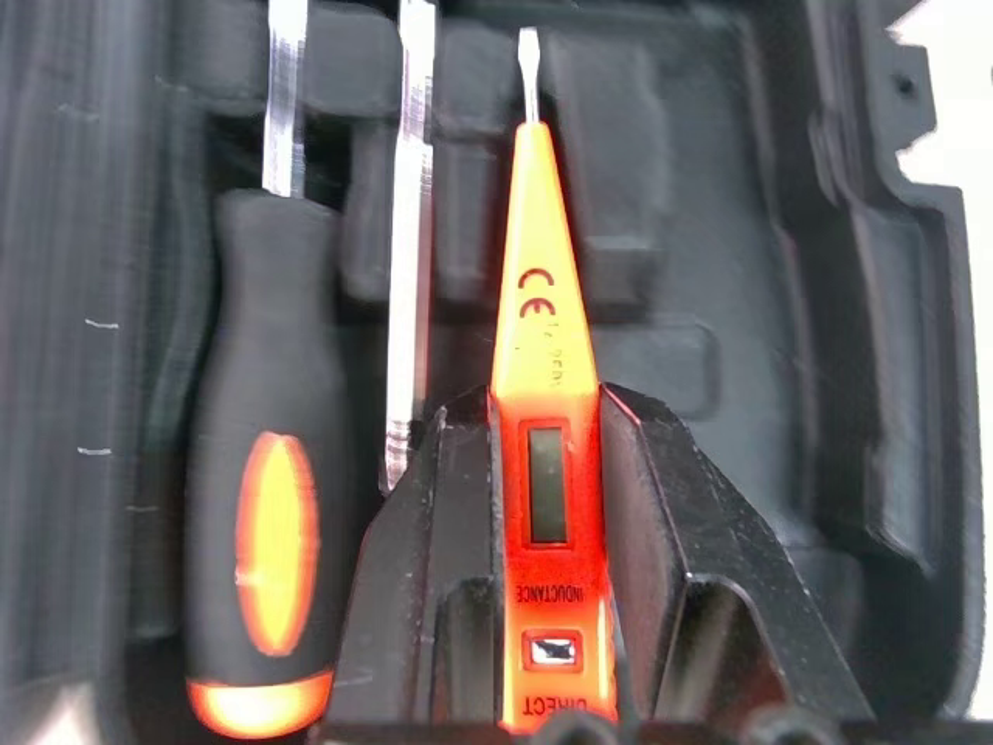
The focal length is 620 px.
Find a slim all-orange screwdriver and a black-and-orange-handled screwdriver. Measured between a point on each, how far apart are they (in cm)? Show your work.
Slim all-orange screwdriver: at (543, 374), depth ≈ 9.2 cm
Black-and-orange-handled screwdriver: at (276, 573), depth ≈ 9.0 cm
Difference across the image ≈ 4.9 cm
Depth difference = 9.2 − 9.0 = 0.2 cm
Straight-line distance = √(difference across the image² + depth difference²) = √(4.9² + 0.2²) = 4.9 cm
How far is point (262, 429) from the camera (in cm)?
9.4
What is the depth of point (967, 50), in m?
0.150
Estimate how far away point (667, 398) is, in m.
0.124
